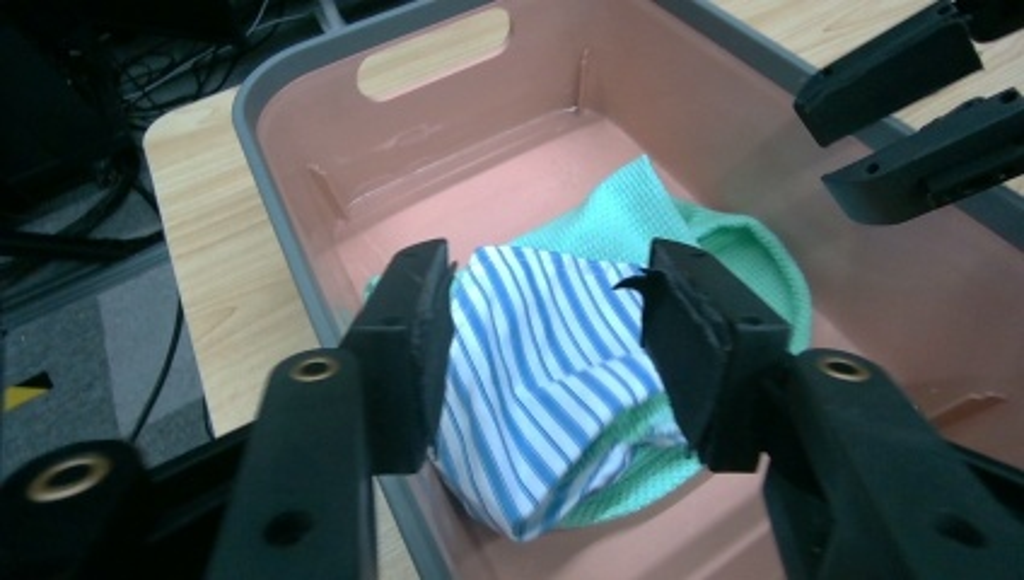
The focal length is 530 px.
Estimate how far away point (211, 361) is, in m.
0.246
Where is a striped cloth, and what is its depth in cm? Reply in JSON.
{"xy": [551, 375], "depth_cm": 19.5}
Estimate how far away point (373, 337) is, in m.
0.078
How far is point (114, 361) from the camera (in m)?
1.011
